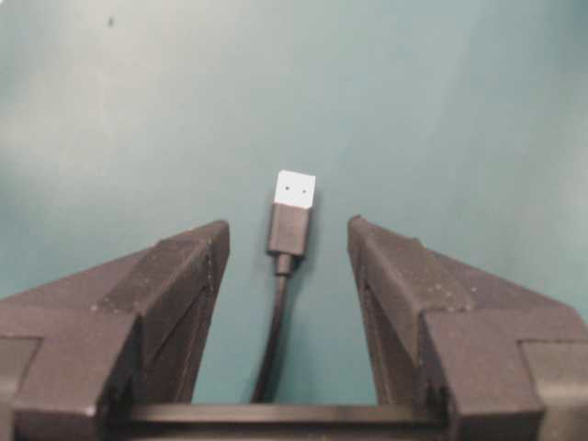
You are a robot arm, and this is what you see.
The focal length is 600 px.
- Need depth of the USB at (292, 211) from the camera.
- 6.6 in.
- Would you say pixel (325, 135) lies more than 10 in from where the camera is?
- No.
- How far away from the viewer does pixel (72, 60) sit?
- 7.3 in.
- What's the range from the camera to pixel (241, 23)?
- 7.5 in.
- From where this photo was taken, how far away is pixel (97, 253)?
- 6.9 in.
- I need to know if pixel (22, 310) is closer than 7 in to the camera.
- Yes.
- What's the spatial distance between the USB at (292, 211) and pixel (586, 309)?
- 3.8 in.
- From where this photo was taken, how far away is pixel (25, 173)?
- 7.0 in.
